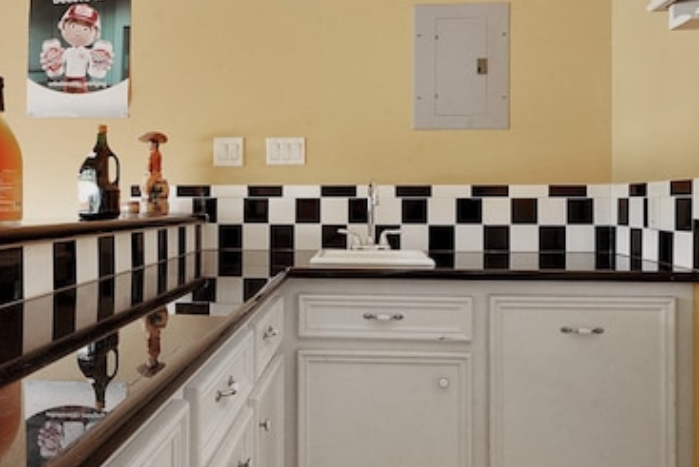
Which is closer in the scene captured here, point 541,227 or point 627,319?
point 627,319

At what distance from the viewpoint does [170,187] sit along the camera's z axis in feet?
8.24

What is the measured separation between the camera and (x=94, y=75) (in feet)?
8.18

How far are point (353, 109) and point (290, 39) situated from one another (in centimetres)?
36

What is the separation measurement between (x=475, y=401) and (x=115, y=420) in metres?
1.45

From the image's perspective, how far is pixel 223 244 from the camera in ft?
8.28

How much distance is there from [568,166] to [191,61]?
148cm

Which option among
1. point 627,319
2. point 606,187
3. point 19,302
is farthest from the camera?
point 606,187

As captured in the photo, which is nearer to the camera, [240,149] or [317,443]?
[317,443]

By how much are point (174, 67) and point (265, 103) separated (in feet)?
1.28

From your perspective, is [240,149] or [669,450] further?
[240,149]

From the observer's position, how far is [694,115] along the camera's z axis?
72.1 inches

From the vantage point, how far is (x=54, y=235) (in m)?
1.30

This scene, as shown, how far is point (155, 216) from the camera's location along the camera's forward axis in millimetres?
2007

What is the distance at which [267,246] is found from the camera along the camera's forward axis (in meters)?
2.52

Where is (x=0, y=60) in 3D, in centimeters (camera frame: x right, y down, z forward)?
(-138, -69, 251)

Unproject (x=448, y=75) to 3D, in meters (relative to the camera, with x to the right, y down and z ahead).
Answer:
(0.37, -0.59, 2.43)

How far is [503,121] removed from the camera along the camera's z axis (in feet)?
8.02

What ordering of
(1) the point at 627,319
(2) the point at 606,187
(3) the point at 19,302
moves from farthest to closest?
1. (2) the point at 606,187
2. (1) the point at 627,319
3. (3) the point at 19,302

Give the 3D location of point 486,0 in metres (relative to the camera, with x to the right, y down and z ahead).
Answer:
(0.51, -0.87, 2.41)

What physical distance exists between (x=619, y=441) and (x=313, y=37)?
168 cm

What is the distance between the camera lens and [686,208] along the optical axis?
1894mm

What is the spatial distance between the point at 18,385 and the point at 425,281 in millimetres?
1303
